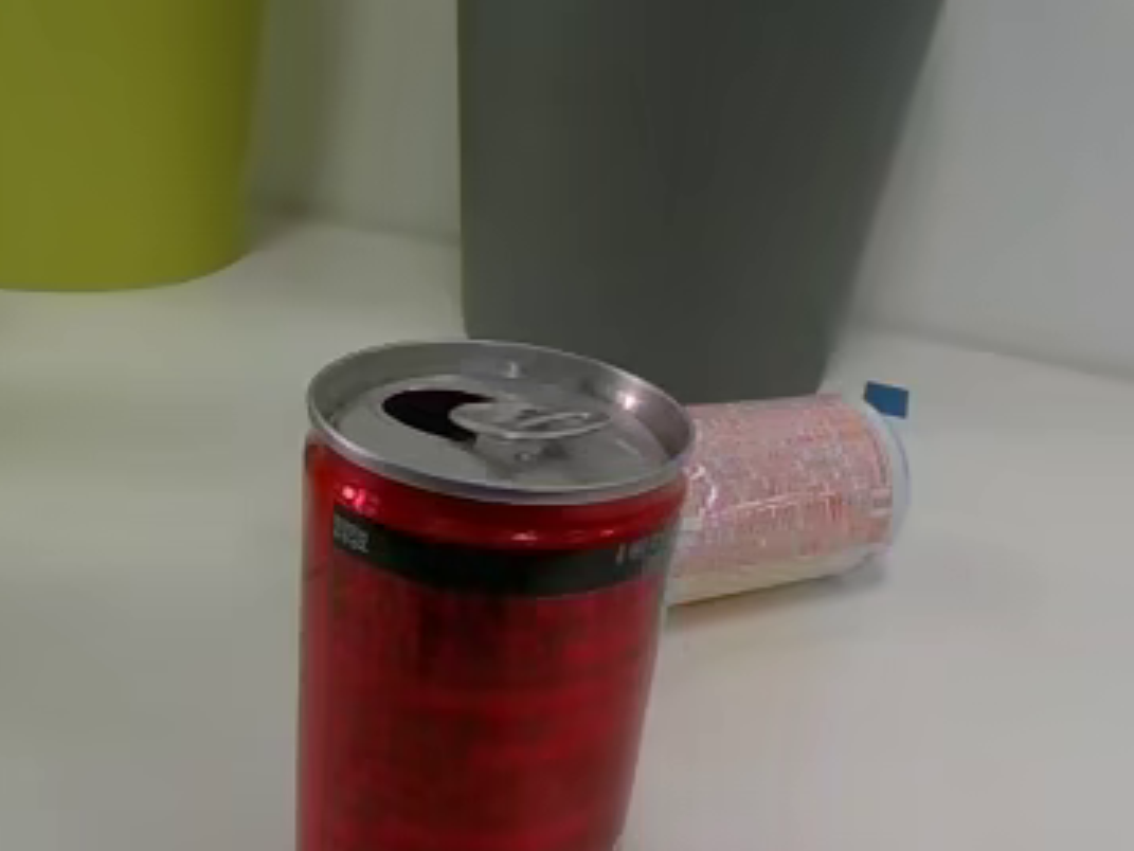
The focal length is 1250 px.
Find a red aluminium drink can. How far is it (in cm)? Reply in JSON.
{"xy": [484, 696], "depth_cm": 16.0}
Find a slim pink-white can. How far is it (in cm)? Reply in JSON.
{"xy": [779, 493], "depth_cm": 32.6}
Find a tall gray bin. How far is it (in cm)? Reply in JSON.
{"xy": [706, 14], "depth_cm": 40.1}
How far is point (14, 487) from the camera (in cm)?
34.2
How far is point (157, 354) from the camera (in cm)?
44.1
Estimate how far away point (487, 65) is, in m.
0.440
